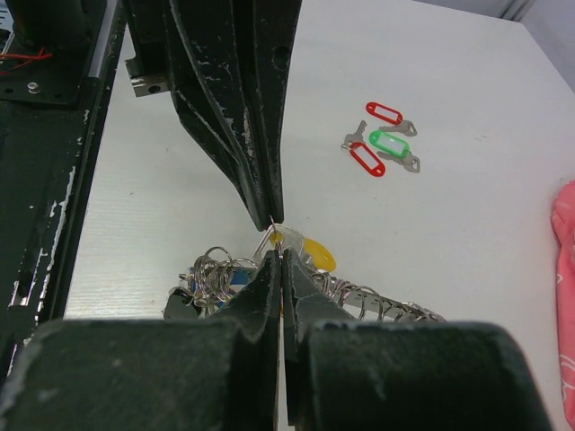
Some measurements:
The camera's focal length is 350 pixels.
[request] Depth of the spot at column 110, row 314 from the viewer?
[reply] The camera is 24.9 centimeters from the spot at column 110, row 314.
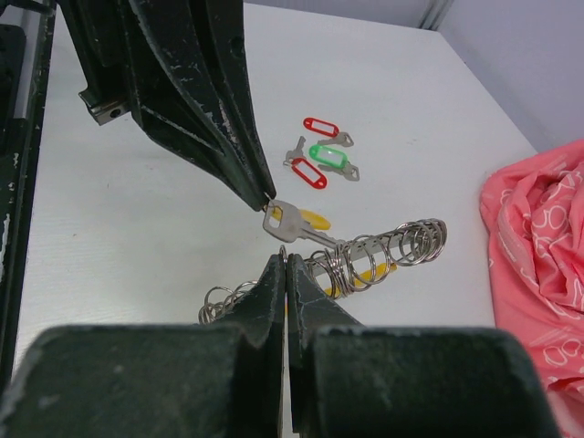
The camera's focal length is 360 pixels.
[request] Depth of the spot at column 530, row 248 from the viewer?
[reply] The camera is 38.1 centimeters from the spot at column 530, row 248.
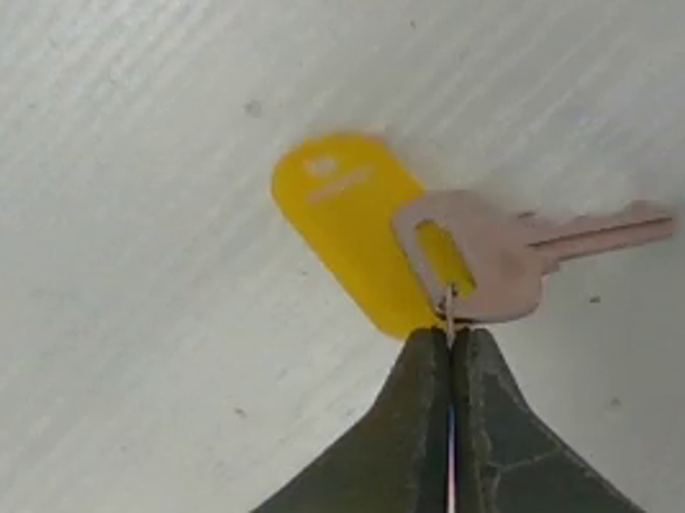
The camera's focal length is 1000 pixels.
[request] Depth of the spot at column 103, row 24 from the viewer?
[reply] The camera is 18.2 centimeters from the spot at column 103, row 24.
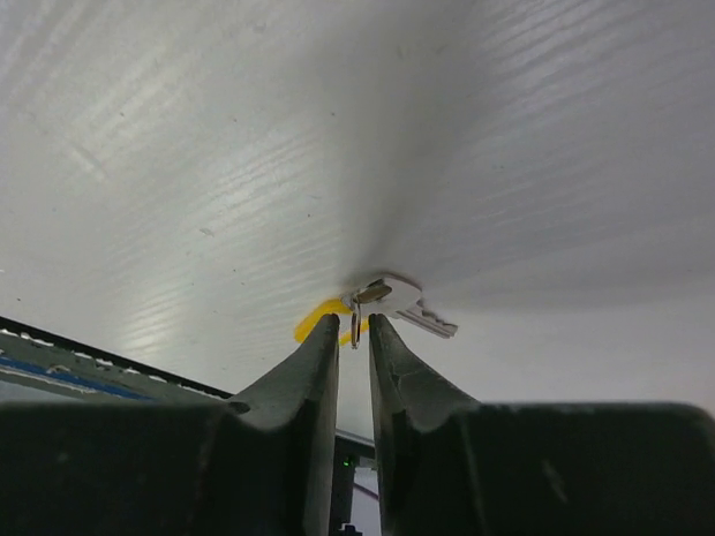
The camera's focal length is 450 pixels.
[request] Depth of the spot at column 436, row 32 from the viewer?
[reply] The camera is 7.2 centimeters from the spot at column 436, row 32.
